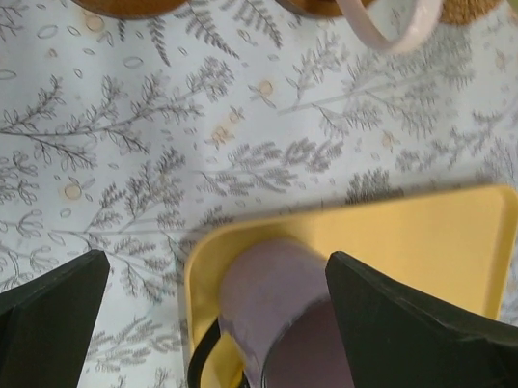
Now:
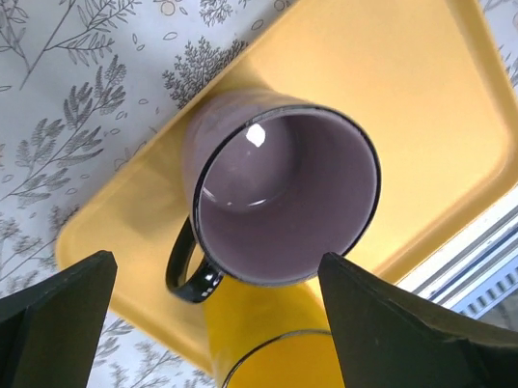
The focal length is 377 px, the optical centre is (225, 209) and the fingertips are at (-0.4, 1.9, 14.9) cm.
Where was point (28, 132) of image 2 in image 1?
[255, 142]
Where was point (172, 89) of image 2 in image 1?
[351, 186]
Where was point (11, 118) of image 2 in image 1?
[256, 125]
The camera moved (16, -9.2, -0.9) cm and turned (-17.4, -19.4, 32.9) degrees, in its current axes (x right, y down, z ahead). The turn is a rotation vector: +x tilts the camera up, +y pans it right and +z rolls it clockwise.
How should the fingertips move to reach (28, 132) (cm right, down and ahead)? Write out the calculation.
In image 1: (255, 142)
Lens distortion: small
Without the rotation = (255, 142) rotated by (17.4, 19.4, -32.9) degrees = (309, -39)
Shift in x = 309 − 28 = 281 px
Pixels from centre = 309 − 225 = 84 px
Depth = (focal length × move right − pixels from centre × move ahead) ÷ shift = (377 × 16 − 84 × (-0.9)) ÷ 281 = (6032 − (-75.6)) ÷ 281 = 6107.6 ÷ 281 = 21.7 cm
Right of the camera ≈ -11.5 cm
Down from the camera ≈ -4.5 cm
Offset = (right, down, depth) − fingertips = (-11.5, -4.5, 21.7) − (-0.4, 1.9, 14.9) = (-11.1, -6.4, 6.8) cm
If I closed now, would that point be between the fingertips? no
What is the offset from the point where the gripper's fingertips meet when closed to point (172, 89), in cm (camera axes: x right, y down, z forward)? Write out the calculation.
In image 1: (351, 186)
Lens distortion: small
Without the rotation = (351, 186) rotated by (17.4, 19.4, -32.9) degrees = (451, -78)
Shift in x = 451 − 172 = 279 px
Pixels from centre = 451 − 225 = 226 px
Depth = (focal length × move right − pixels from centre × move ahead) ÷ shift = (377 × 16 − 226 × (-0.9)) ÷ 279 = (6032 − (-203.4)) ÷ 279 = 6235.4 ÷ 279 = 22.3 cm
Right of the camera = (x − centre x) × depth ÷ focal length = (172 − 225) × 22.3 ÷ 377 = -3.1 cm
Down from the camera = (y − centre y) × depth ÷ focal length = (89 − 209) × 22.3 ÷ 377 = -7.1 cm
Offset = (right, down, depth) − fingertips = (-3.1, -7.1, 22.3) − (-0.4, 1.9, 14.9) = (-2.7, -9.0, 7.4) cm
If I closed now, would that point be between the fingertips? no
